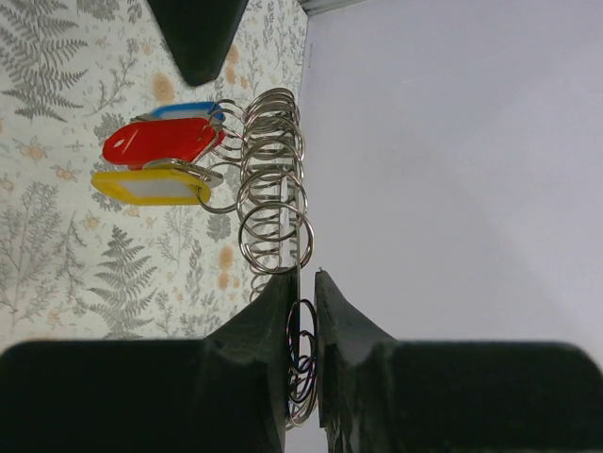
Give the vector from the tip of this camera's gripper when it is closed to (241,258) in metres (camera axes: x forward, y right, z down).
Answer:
(0.543, -0.118, 0.033)

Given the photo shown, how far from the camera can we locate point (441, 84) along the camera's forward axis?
73.4cm

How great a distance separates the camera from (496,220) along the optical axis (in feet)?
2.151

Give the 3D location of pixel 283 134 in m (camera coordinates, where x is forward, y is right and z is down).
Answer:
(0.126, -0.007, -0.033)

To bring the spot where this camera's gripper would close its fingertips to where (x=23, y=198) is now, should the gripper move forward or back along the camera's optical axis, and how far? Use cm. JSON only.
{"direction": "forward", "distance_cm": 21.9}

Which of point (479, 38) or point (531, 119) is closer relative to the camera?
point (531, 119)

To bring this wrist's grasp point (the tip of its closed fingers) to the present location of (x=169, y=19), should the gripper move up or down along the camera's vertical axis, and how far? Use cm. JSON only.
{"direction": "up", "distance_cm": 9.5}

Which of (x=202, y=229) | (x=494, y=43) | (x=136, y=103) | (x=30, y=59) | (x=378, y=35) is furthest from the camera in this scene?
(x=378, y=35)

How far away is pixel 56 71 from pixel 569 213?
753 mm

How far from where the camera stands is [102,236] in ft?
1.461

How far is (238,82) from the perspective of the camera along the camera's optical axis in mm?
663

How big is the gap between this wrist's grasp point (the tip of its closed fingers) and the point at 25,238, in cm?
36.1

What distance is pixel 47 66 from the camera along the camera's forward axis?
0.384 m

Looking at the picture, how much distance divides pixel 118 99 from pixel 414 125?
54.2cm

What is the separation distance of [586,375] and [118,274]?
0.509 m

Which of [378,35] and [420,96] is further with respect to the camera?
[378,35]

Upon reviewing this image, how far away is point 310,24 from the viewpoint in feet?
2.938

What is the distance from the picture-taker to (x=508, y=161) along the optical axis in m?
0.659

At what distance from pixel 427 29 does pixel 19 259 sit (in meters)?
0.808

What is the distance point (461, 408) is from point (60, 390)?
3.4 cm

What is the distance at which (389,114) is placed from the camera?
0.774 metres

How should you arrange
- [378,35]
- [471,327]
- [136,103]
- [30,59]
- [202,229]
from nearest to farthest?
1. [30,59]
2. [136,103]
3. [202,229]
4. [471,327]
5. [378,35]

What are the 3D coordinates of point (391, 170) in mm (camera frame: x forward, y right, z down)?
(756, 178, -124)

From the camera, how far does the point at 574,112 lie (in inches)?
24.53

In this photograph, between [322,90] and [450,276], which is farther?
[322,90]

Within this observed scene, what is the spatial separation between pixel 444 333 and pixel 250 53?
2.073ft

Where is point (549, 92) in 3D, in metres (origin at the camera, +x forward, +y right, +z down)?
(0.644, 0.432, -0.243)
